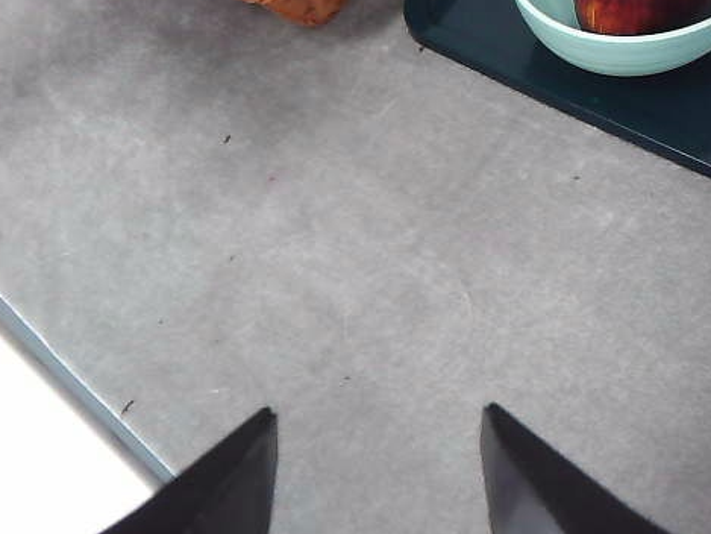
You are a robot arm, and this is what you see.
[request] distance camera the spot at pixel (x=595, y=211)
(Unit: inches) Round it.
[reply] It's 12 in away.
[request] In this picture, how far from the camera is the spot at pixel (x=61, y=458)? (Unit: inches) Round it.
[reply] About 14 in.
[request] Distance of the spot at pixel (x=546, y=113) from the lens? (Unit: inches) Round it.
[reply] 13 in.
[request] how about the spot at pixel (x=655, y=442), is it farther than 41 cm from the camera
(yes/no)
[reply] No
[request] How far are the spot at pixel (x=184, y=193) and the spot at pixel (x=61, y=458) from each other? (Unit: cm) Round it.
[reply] 15 cm
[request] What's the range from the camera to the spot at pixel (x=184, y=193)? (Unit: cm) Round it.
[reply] 39 cm, roughly.
